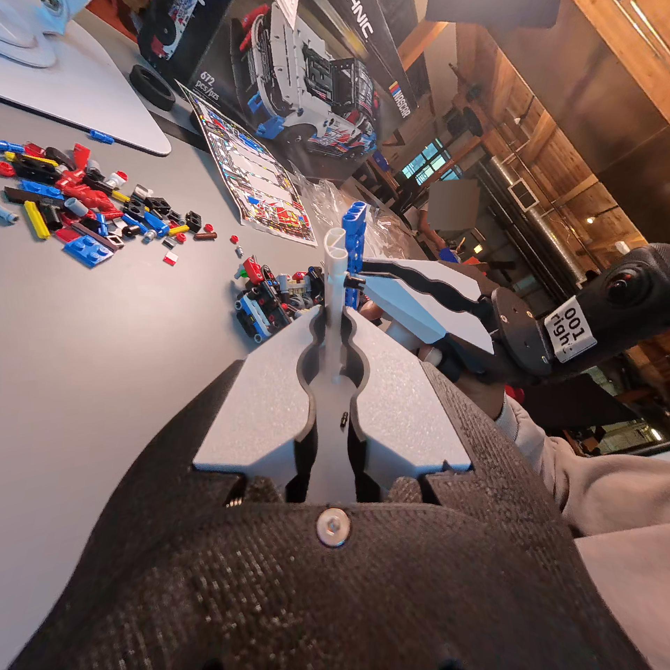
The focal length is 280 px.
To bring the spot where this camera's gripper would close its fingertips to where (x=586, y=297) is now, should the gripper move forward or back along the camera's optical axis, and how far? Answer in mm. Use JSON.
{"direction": "forward", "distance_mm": 34}

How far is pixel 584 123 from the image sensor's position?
124.60 inches

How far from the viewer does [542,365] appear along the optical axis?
196 mm

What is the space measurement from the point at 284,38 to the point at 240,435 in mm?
516

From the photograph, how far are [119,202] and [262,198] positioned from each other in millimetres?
198

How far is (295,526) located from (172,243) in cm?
23.2

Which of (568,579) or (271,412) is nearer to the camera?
(568,579)

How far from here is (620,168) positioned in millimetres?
3105

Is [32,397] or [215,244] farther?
[215,244]

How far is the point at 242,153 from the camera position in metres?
0.376

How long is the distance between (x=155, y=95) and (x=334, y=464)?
16.64 inches

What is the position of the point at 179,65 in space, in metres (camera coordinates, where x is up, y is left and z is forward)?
(0.342, 0.197, 0.357)

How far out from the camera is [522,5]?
1.286ft

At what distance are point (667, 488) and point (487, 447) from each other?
14.06 inches

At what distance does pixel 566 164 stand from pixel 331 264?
680.2 centimetres

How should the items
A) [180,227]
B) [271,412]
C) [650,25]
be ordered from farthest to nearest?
1. [650,25]
2. [180,227]
3. [271,412]

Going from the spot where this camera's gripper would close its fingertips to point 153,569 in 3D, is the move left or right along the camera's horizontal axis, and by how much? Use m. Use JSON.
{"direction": "left", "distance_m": 0.029}

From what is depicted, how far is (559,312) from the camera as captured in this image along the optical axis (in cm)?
20.8

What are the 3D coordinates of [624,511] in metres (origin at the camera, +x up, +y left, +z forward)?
(-0.171, -0.280, 0.272)

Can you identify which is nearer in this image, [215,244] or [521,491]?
[521,491]

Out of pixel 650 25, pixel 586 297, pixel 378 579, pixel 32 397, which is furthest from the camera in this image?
pixel 650 25

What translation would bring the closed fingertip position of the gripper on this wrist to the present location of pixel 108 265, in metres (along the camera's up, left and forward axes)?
(0.029, 0.139, 0.020)

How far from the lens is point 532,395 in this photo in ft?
4.115

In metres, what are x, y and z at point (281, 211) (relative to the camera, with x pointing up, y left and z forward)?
(0.176, 0.077, 0.402)

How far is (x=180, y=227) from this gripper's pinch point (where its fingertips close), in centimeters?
16.7

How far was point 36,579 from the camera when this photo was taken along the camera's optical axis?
9.4cm

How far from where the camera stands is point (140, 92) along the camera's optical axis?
304mm
